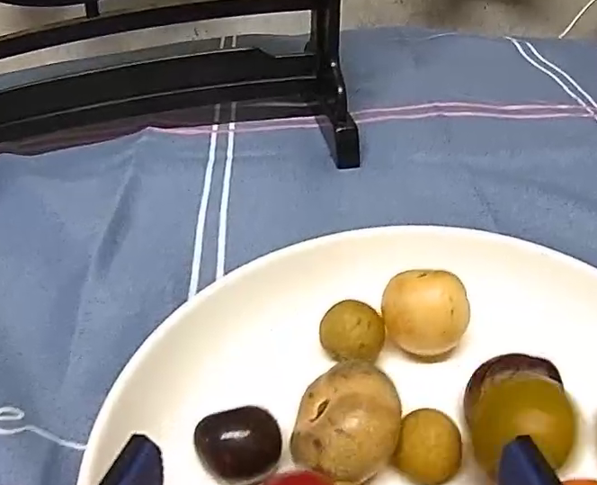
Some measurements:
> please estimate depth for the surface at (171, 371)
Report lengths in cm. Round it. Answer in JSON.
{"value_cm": 21}
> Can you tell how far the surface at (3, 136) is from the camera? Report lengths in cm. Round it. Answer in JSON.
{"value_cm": 39}
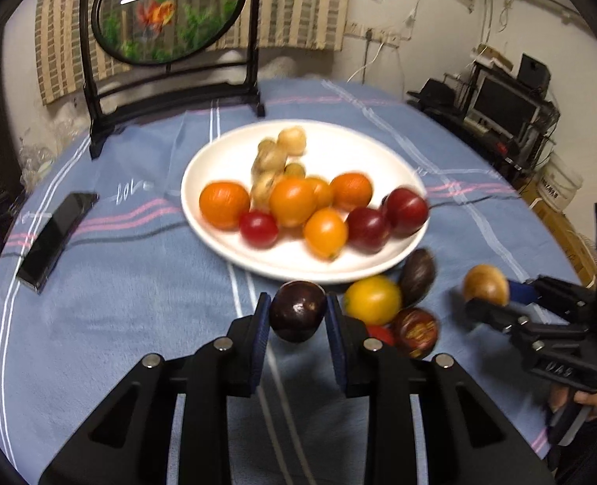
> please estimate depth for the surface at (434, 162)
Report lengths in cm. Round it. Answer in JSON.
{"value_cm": 34}
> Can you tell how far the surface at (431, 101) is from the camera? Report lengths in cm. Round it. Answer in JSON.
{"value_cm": 96}
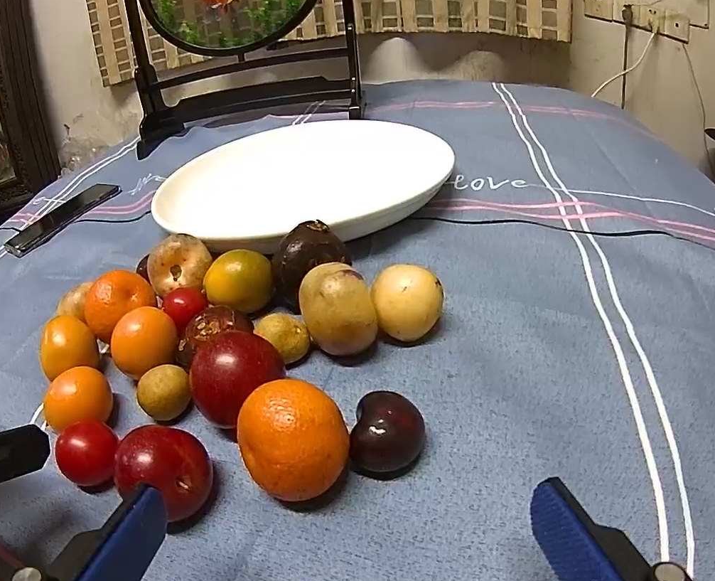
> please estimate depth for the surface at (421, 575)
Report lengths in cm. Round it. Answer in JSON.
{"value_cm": 12}
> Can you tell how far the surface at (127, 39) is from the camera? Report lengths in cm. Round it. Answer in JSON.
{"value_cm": 115}
